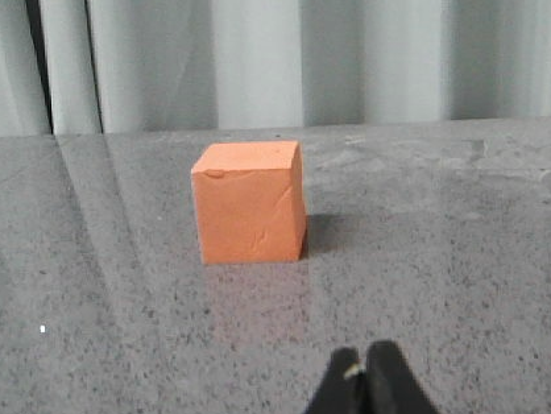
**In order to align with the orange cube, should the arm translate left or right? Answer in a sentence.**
The answer is left.

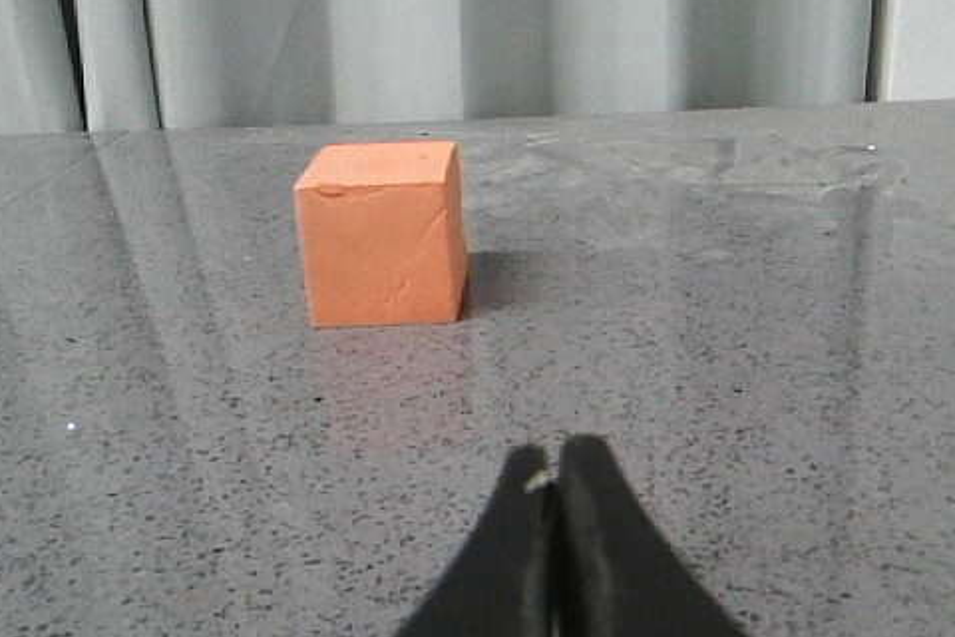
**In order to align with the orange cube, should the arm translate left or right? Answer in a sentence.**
The answer is left.

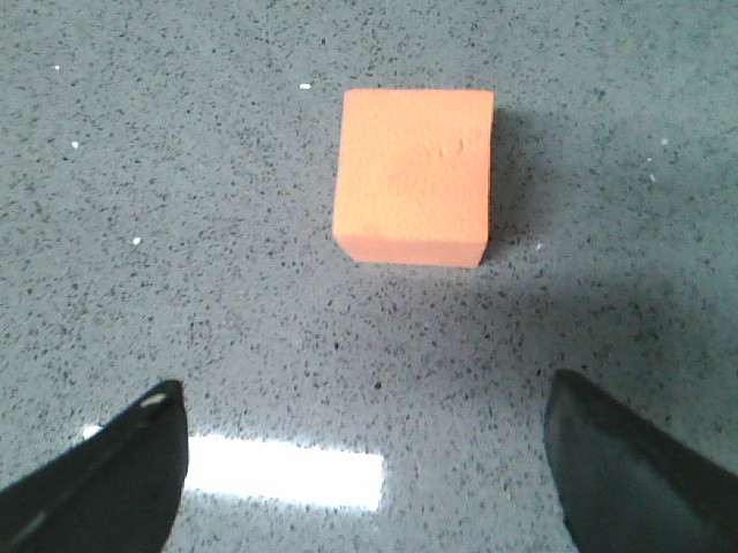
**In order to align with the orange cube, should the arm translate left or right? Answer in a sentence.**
The answer is right.

